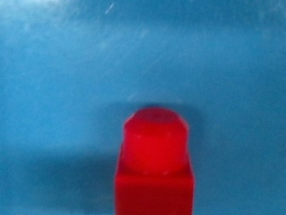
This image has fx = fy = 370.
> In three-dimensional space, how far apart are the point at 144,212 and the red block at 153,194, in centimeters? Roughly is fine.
1
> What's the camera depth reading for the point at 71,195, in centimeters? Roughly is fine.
18
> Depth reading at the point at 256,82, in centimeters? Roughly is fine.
16
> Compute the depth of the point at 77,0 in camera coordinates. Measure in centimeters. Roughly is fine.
15
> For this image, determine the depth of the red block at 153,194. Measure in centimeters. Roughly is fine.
14
